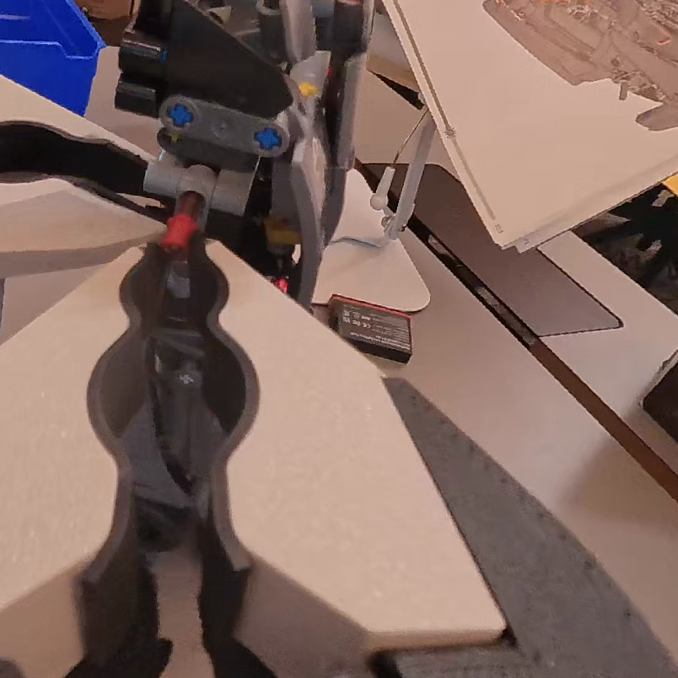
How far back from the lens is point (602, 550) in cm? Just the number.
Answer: 40.9
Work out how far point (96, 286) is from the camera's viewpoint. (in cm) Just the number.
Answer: 10.7
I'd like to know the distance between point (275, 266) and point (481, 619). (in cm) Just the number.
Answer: 9.8
